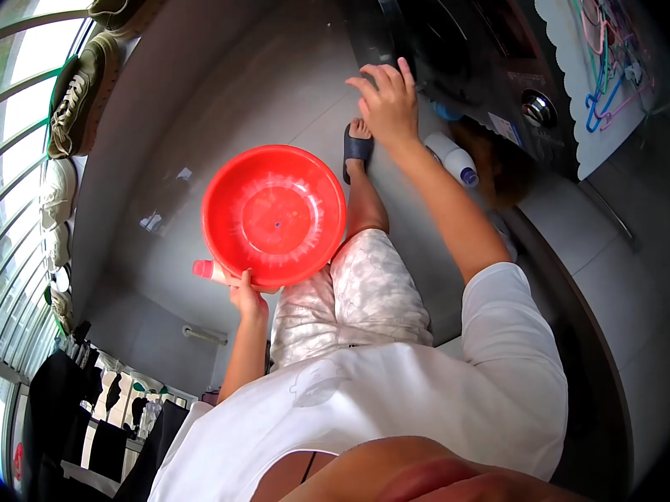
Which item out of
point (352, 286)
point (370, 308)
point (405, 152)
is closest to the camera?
point (405, 152)

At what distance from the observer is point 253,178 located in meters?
0.686

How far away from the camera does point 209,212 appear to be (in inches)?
23.59

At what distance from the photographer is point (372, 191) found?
35.51 inches

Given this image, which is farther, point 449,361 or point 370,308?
point 370,308

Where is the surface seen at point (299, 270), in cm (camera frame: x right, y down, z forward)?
(-9.4, 5.2, 69.1)

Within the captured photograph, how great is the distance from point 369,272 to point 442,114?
728 mm

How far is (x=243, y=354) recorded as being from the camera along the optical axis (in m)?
0.468

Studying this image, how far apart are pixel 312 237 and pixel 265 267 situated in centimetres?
15.5

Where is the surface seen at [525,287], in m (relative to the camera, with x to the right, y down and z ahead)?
(0.258, 0.050, 0.277)

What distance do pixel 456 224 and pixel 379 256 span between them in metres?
0.292

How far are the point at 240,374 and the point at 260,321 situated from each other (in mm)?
126

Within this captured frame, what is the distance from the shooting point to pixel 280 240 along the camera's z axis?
714 mm

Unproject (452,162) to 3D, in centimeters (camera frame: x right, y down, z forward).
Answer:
(43.8, -32.4, 85.0)

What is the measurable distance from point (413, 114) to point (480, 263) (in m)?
0.262

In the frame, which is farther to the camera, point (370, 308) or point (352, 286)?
point (352, 286)

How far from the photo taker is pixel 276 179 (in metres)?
0.721

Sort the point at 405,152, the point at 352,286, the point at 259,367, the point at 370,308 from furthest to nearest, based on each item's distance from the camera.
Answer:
1. the point at 352,286
2. the point at 370,308
3. the point at 259,367
4. the point at 405,152

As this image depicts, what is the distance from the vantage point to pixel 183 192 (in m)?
2.112

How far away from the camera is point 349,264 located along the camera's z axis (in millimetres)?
670

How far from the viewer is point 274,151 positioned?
63.9 centimetres

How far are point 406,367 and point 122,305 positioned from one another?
248.6 cm
